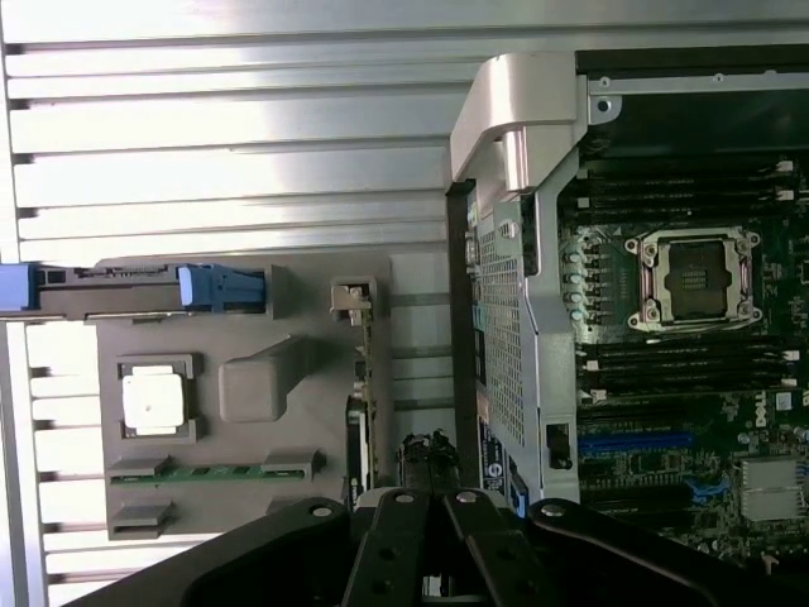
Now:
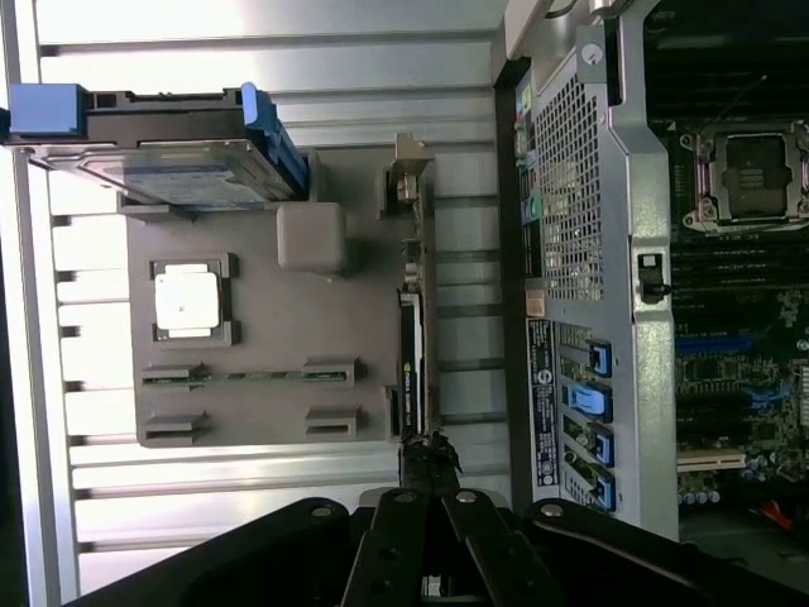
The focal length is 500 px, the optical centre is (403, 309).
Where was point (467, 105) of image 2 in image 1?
[422, 206]
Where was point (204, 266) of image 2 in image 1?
[169, 368]
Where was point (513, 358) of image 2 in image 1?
[465, 452]
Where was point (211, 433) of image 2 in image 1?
[178, 522]
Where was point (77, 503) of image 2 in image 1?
[50, 587]
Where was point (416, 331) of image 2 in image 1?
[362, 448]
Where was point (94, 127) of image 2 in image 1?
[45, 301]
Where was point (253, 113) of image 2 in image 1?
[189, 296]
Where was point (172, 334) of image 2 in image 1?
[139, 432]
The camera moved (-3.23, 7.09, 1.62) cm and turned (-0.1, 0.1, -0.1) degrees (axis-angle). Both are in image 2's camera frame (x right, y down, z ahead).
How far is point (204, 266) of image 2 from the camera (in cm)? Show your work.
Same point in image 1: (169, 368)
Lens distortion: small
With the camera's turn undone = (169, 368) rotated by (0.1, -0.1, 0.1) degrees = (168, 367)
Disparity in y = 367 − 266 = 101 px
Pixels from centre = 367 − 309 = 58 px
Depth = (focal length × move down − pixels from centre × move ahead) ÷ disparity = (500 × 7.09 − 58 × 1.62) ÷ 101 = (3545 − 93.96) ÷ 101 = 3451.04 ÷ 101 = 34.2 cm
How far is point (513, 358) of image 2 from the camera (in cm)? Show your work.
Same point in image 1: (465, 452)
Lens distortion: small
With the camera's turn undone = (465, 452) rotated by (0.1, -0.1, 0.1) degrees = (464, 451)
Disparity in y = 451 − 358 = 93 px
Pixels from centre = 451 − 309 = 142 px
Depth = (focal length × move down − pixels from centre × move ahead) ÷ disparity = (500 × 7.09 − 142 × 1.62) ÷ 93 = (3545 − 230.04) ÷ 93 = 3314.96 ÷ 93 = 35.6 cm
